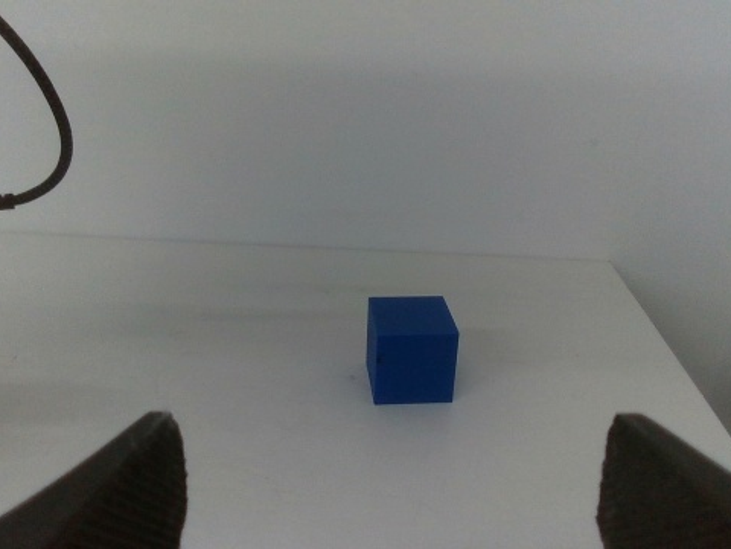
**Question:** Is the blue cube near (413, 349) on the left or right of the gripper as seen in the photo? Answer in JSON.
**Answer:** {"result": "right"}

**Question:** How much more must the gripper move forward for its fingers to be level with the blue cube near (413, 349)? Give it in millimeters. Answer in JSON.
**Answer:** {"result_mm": 274}

